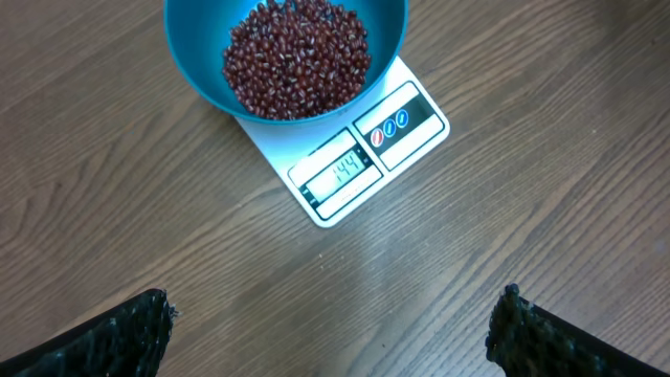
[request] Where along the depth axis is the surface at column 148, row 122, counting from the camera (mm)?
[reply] about 327 mm
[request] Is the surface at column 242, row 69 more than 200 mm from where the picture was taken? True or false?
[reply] true
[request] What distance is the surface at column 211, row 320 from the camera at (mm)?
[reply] about 303 mm
